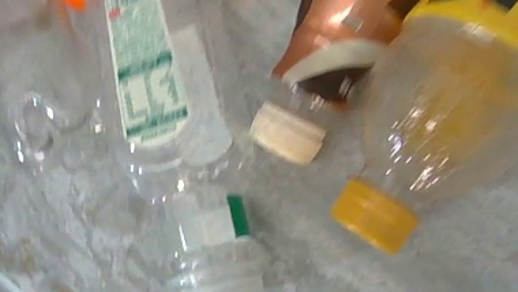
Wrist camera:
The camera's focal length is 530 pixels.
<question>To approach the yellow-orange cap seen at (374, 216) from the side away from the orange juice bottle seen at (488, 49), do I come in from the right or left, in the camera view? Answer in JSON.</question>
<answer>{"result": "left"}</answer>
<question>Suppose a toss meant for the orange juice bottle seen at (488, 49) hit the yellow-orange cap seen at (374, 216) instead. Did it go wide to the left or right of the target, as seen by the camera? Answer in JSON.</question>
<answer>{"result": "left"}</answer>
